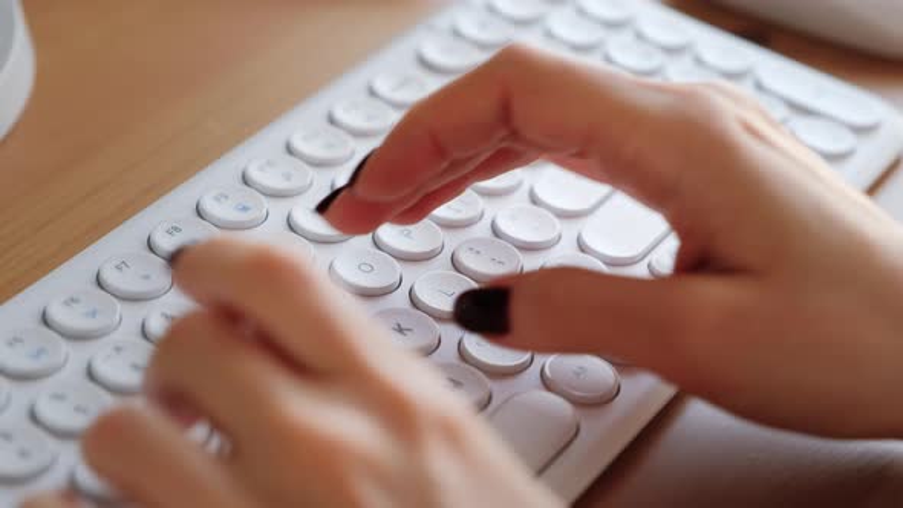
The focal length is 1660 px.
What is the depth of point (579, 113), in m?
0.323
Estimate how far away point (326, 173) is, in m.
0.368
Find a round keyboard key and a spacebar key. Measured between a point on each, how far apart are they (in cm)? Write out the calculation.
Round keyboard key: at (84, 314), depth ≈ 32.5 cm
Spacebar key: at (536, 426), depth ≈ 31.8 cm
Gap across the image ≈ 9.0 cm
Depth gap = 32.5 - 31.8 = 0.7 cm
Total distance = √(gap across the image² + depth gap²) = √(9.0² + 0.7²) = 9.0 cm
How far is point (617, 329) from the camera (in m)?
0.306
